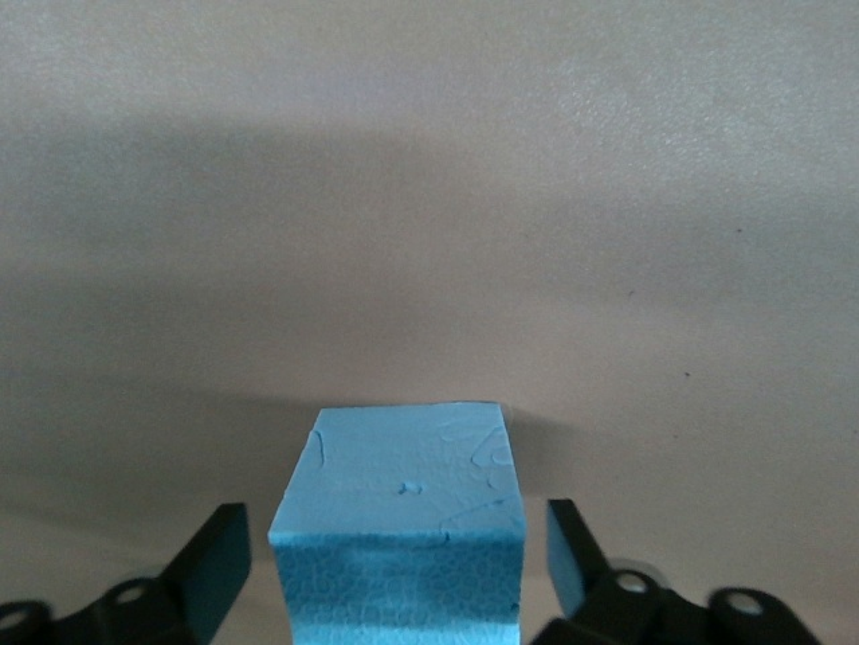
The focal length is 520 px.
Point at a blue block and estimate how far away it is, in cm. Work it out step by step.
Pixel: (397, 531)
Opposite edges: (273, 524), (524, 524)
Apparent size = 524 - 273 = 251 px
True size ~ 5.8 cm
Distance = focal length * true size / apparent size = 520 * 5.8 / 251 = 12.0 cm
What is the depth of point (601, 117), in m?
0.14
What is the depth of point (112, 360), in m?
0.17
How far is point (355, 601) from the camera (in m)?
0.12
